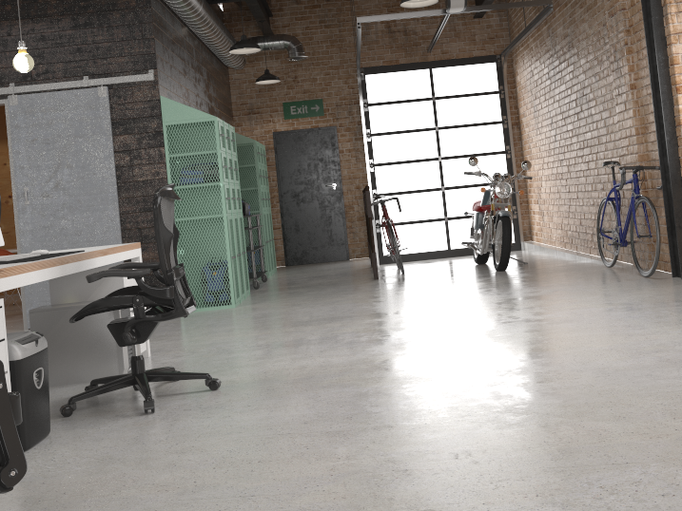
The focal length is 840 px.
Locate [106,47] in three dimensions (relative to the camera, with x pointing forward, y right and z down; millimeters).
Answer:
(8031, -2260, -1996)

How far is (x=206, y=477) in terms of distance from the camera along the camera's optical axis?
3028 mm

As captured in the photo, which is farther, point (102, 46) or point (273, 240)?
point (273, 240)

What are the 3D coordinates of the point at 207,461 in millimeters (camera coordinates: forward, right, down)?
(3219, -489, 753)

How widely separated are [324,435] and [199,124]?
5.23 m

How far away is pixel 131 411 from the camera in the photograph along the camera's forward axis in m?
4.18

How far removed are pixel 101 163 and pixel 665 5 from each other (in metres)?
5.26

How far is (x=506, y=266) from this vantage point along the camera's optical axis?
30.1 feet

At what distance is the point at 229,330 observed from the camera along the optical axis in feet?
21.9

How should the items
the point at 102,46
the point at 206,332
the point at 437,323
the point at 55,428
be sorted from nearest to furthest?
the point at 55,428, the point at 437,323, the point at 206,332, the point at 102,46

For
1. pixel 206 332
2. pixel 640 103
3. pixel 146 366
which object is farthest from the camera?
pixel 640 103

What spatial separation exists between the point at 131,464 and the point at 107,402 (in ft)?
4.12

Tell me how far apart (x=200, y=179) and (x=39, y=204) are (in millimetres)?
1534

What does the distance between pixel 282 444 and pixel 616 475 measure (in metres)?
1.29

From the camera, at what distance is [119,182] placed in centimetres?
811

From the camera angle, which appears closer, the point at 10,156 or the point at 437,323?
the point at 437,323

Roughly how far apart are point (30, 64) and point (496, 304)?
3721 millimetres

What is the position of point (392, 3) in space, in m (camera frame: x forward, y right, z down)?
(12.89, 0.80, -3.95)

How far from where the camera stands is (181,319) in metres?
7.70

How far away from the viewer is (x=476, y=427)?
3252 mm

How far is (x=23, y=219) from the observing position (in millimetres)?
8124

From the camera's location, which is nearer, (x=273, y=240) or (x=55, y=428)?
(x=55, y=428)

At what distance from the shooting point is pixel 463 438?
314 centimetres
